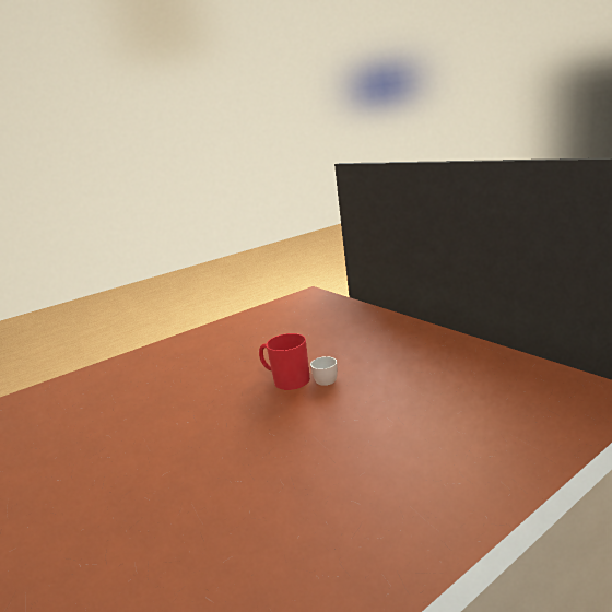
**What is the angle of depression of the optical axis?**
about 20°

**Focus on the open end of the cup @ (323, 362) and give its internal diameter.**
about 5.2 cm

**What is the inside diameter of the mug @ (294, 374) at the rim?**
about 8.0 cm

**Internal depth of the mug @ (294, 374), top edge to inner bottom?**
about 8.9 cm

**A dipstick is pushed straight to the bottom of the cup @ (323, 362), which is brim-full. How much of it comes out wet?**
about 3.6 cm

